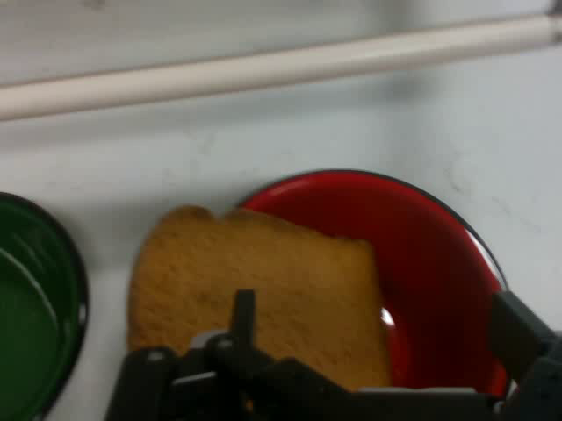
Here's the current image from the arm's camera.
The point at (412, 363) sits 12.0 inches from the camera.
Measured from the camera, the point at (343, 268) is 10.5 inches away.
The z-distance from the camera to the point at (324, 224) is 11.5 inches.
The vector from the point at (133, 168) to the point at (412, 363) has a length of 8.4 inches.
The Euclidean distance from the point at (343, 268) to the point at (205, 121) measures 6.1 inches.
